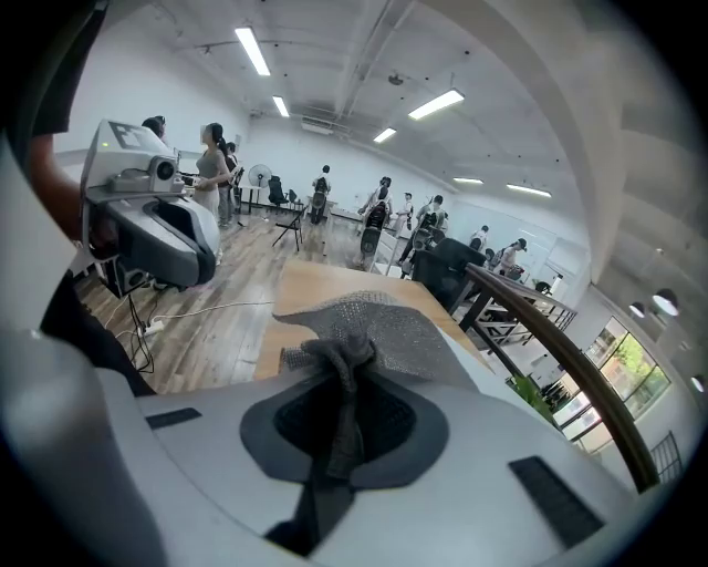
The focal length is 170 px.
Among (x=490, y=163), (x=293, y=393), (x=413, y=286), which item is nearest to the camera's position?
(x=293, y=393)

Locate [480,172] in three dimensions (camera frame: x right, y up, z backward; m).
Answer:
(4.123, 3.596, -4.100)

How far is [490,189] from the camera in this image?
405.2cm

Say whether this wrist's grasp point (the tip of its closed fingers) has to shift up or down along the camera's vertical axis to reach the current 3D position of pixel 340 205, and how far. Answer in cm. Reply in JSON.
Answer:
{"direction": "up", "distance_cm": 259.6}

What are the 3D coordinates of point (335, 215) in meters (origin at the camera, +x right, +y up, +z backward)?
(-0.304, 1.124, -2.681)

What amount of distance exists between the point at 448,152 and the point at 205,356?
6.899m

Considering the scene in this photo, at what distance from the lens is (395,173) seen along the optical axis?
493.4 centimetres

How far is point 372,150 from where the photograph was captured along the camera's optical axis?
14.663 ft

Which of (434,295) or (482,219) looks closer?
(434,295)

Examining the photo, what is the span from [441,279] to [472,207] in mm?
5699

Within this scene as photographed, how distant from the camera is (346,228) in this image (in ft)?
17.174

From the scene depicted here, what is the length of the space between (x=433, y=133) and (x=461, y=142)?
822 mm

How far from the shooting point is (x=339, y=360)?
0.312 feet

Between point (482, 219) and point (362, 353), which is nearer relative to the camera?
point (362, 353)

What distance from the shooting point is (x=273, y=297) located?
5.434 feet

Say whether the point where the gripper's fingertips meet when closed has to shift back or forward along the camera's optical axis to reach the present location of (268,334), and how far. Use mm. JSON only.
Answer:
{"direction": "forward", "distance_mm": 313}

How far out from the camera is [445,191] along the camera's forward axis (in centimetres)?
532.2

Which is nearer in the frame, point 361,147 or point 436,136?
point 436,136

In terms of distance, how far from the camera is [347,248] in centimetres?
364.5

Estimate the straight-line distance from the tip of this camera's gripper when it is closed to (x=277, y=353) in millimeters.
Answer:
357

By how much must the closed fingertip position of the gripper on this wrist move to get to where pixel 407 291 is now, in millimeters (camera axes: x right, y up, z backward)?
(295, 4, -768)

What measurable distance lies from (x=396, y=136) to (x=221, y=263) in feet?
19.016

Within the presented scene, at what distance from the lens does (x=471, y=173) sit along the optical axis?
4.387 meters

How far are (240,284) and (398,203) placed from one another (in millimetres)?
5436

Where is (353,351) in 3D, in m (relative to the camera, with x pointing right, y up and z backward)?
(0.000, -0.041, -0.095)

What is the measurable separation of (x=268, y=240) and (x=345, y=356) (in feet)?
10.591

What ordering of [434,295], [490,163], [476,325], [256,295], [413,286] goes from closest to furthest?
[476,325]
[413,286]
[434,295]
[256,295]
[490,163]
